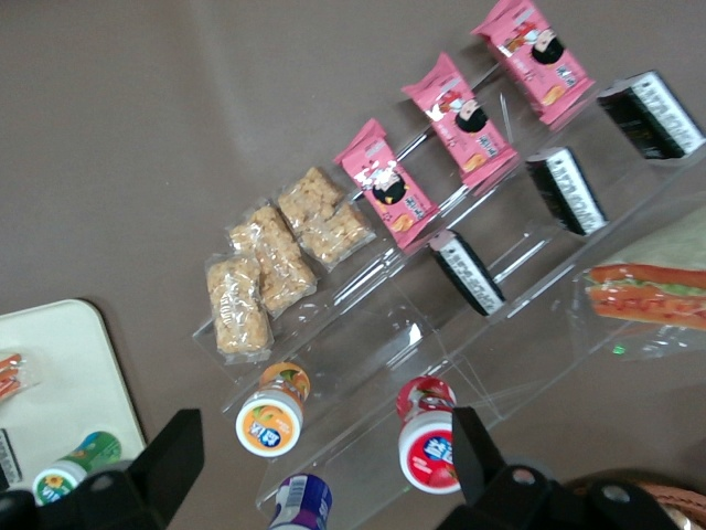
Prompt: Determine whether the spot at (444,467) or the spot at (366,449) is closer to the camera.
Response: The spot at (444,467).

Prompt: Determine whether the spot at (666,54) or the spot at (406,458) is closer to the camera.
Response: The spot at (406,458).

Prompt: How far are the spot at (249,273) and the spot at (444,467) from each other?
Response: 27.4cm.

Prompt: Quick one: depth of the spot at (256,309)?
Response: 46.1cm.

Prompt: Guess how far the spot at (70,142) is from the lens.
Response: 49.8cm.

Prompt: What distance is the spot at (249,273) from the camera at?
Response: 45.7cm.

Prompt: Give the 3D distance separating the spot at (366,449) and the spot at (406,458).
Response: 27.0cm.

